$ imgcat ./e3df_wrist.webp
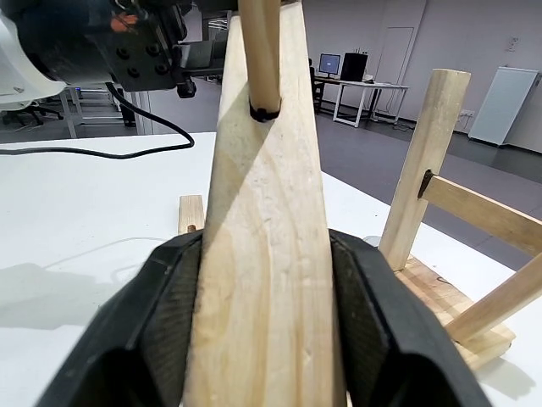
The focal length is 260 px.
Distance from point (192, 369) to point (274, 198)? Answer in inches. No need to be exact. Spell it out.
two inches
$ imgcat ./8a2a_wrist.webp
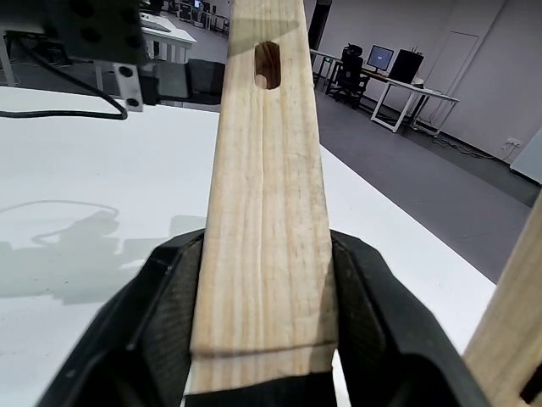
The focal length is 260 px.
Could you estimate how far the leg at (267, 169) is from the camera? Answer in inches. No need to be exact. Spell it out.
four inches
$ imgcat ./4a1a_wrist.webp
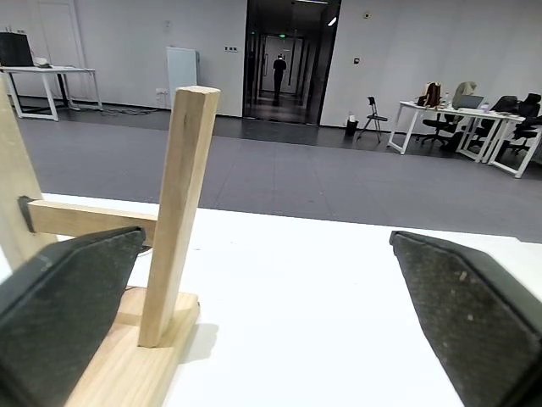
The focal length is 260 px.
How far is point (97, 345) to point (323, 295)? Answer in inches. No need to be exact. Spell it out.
eleven inches
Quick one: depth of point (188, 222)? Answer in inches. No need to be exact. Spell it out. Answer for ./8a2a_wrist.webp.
twelve inches
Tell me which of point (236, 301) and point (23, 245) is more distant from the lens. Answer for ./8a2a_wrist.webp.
point (23, 245)
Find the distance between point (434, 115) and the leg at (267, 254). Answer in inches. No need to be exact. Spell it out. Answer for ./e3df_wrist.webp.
ten inches
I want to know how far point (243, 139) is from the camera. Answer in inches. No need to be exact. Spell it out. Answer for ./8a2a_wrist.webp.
four inches
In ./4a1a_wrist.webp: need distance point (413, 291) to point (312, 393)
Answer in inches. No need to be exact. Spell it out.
seven inches
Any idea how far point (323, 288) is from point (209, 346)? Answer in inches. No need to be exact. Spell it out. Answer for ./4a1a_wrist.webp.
six inches
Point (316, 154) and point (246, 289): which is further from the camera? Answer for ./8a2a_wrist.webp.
point (316, 154)
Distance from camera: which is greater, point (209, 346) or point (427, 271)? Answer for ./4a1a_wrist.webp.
point (209, 346)
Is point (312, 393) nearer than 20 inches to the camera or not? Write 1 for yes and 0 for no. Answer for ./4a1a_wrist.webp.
1
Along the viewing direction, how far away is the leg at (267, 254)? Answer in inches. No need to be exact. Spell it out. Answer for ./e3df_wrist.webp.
three inches
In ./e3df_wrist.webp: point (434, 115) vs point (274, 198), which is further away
point (434, 115)
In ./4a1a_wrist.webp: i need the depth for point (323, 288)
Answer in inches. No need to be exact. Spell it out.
thirteen inches
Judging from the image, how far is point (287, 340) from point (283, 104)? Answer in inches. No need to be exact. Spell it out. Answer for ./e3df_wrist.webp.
three inches
